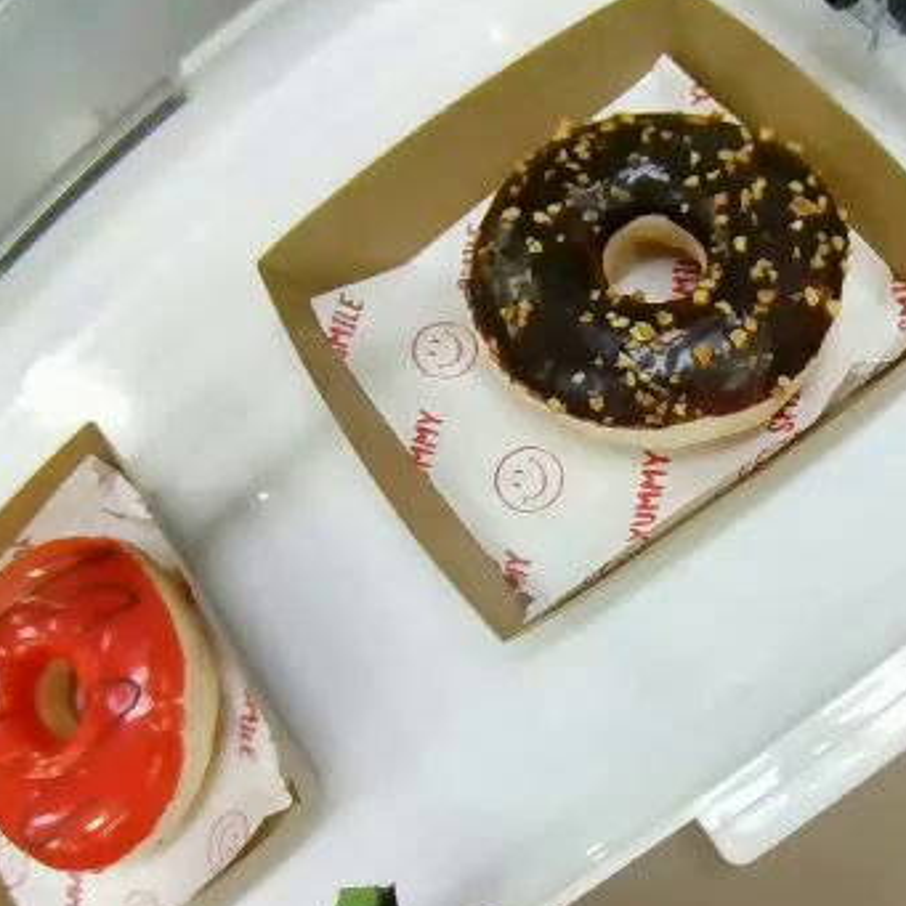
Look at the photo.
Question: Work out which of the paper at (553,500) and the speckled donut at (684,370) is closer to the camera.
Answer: speckled donut

